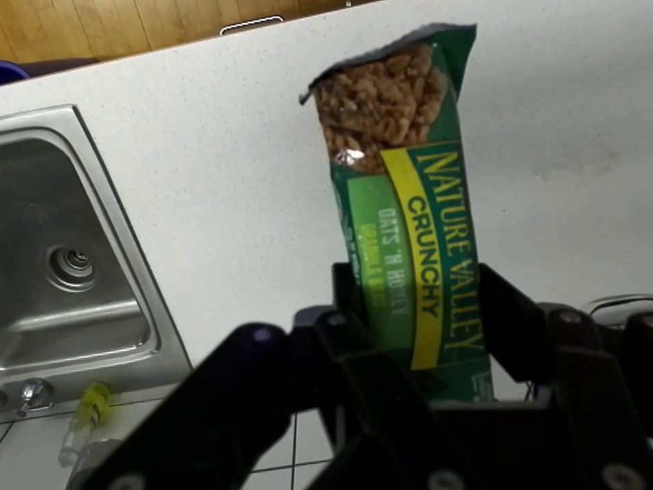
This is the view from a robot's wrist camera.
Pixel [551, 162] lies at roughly 78 centimetres from the camera.
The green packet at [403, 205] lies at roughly 14 centimetres from the camera.
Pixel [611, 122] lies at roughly 75 centimetres from the camera.
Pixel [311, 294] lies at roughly 89 centimetres from the camera.
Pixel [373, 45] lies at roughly 69 centimetres from the camera.
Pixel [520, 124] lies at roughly 75 centimetres from the camera.
